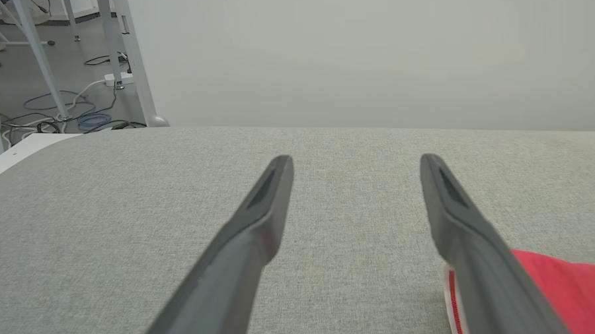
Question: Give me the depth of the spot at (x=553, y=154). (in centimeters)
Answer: Close to 37.4 cm.

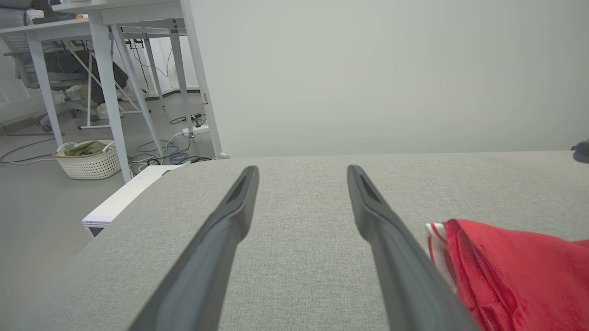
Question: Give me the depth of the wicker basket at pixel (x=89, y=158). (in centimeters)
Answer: Close to 112.2 cm.

